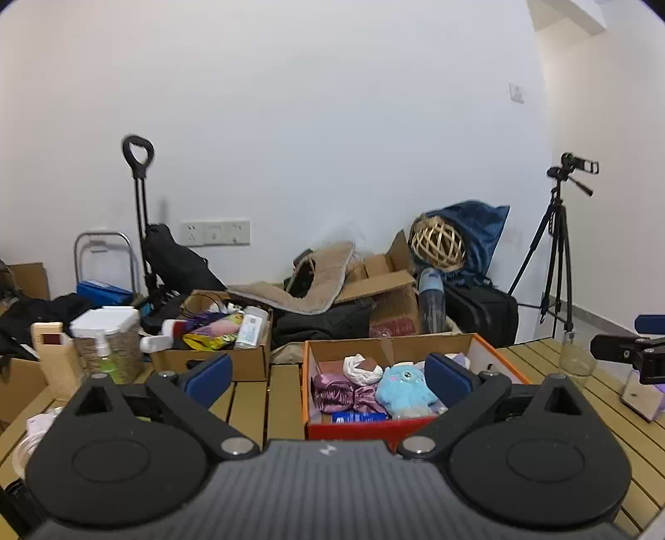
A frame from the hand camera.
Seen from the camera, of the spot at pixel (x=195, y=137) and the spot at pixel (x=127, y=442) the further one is the spot at pixel (x=195, y=137).
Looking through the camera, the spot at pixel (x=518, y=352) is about six hundred one millimetres away.
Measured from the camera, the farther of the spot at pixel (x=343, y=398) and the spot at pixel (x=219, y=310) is the spot at pixel (x=219, y=310).
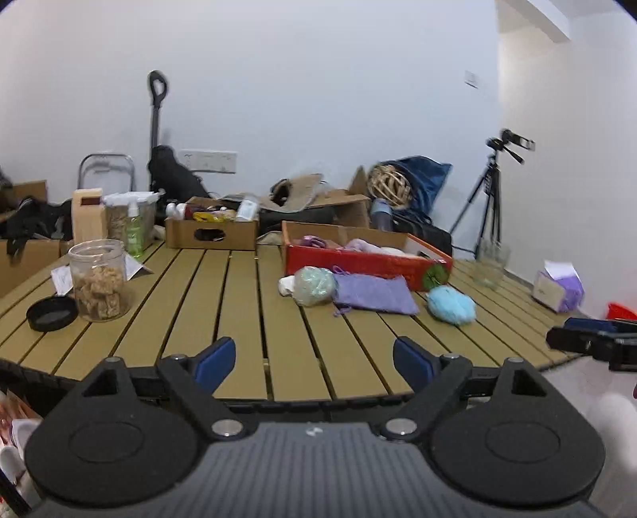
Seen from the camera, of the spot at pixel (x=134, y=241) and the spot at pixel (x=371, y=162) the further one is the spot at pixel (x=371, y=162).
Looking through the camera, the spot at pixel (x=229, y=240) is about six hundred sixty-four millimetres away.
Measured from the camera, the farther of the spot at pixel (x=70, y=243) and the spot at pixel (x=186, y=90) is the spot at pixel (x=186, y=90).
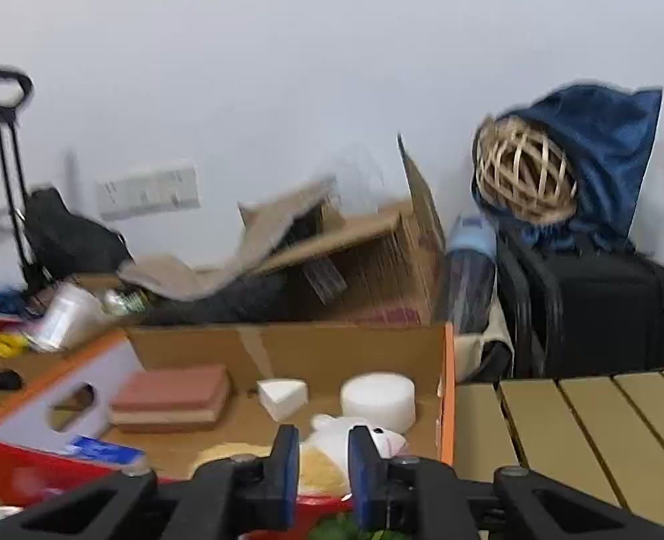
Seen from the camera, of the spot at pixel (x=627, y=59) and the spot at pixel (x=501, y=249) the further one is the spot at pixel (x=627, y=59).
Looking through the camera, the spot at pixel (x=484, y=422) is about three hundred seventy-five millimetres away.
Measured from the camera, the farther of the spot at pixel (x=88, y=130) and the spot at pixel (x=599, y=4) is the spot at pixel (x=88, y=130).
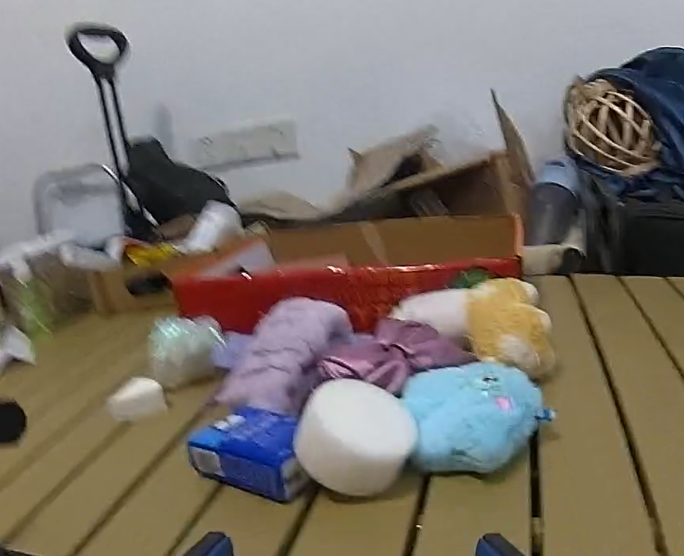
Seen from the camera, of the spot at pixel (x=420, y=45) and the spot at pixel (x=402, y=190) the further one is the spot at pixel (x=420, y=45).
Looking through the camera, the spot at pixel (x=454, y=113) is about one thousand one hundred ninety-nine millimetres away.
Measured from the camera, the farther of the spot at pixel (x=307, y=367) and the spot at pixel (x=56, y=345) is the spot at pixel (x=56, y=345).
